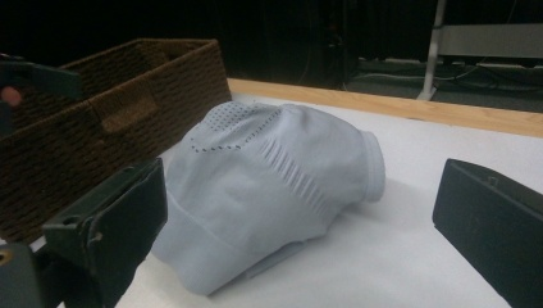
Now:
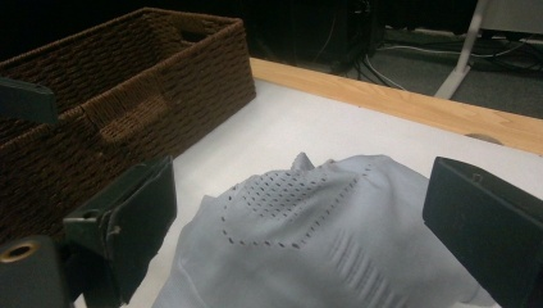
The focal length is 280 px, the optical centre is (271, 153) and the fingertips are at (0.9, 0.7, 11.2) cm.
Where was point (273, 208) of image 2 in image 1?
[223, 125]
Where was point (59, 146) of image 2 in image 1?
[70, 132]
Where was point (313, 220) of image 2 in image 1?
[250, 132]
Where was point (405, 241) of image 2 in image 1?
[311, 143]
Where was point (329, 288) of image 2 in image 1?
[261, 171]
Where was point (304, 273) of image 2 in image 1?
[244, 164]
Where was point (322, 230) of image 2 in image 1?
[256, 138]
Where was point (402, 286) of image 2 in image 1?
[309, 169]
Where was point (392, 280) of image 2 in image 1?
[302, 165]
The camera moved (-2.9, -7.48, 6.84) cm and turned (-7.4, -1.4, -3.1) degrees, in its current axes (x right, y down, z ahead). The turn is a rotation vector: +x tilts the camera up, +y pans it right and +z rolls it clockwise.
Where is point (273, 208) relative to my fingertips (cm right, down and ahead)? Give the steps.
In image 1: (223, 125)
Lens distortion: small
Corrected for the turn = (223, 125) rotated by (7.4, 1.4, 3.1) degrees = (232, 86)
Disparity in y = 86 - 208 = -122 px
Pixels from centre = 86 - 153 = -67 px
Depth = (focal length * move down - pixels from centre * move ahead) / disparity = (280 * (-7.48) - (-67) * 6.84) / (-122) = (-2094.4 - (-458.28)) / (-122) = -1636.12 / (-122) = 13.4 cm
Right of the camera = (x - centre x) * depth / focal length = (273 - 271) * 13.4 / 280 = 0.1 cm
Down from the camera = (y - centre y) * depth / focal length = (208 - 153) * 13.4 / 280 = 2.6 cm
From the fingertips = (right, down, depth) - fingertips = (0.1, 2.6, 13.4) - (0.9, 0.7, 11.2) = (-0.8, 1.9, 2.2) cm
Would closing now pinch that exact spot? no
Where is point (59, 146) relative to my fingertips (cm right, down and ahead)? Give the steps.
In image 1: (70, 132)
Lens distortion: small
Corrected for the turn = (70, 132) rotated by (7.4, 1.4, 3.1) degrees = (79, 85)
Disparity in y = 85 - 146 = -61 px
Pixels from centre = 85 - 153 = -68 px
Depth = (focal length * move down - pixels from centre * move ahead) / disparity = (280 * (-7.48) - (-68) * 6.84) / (-61) = (-2094.4 - (-465.12)) / (-61) = -1629.28 / (-61) = 26.7 cm
Right of the camera ~ -20.5 cm
Down from the camera ~ -0.7 cm
From the fingertips = (right, down, depth) - fingertips = (-20.5, -0.7, 26.7) - (0.9, 0.7, 11.2) = (-21.4, -1.4, 15.5) cm
Would closing now pinch that exact spot? no
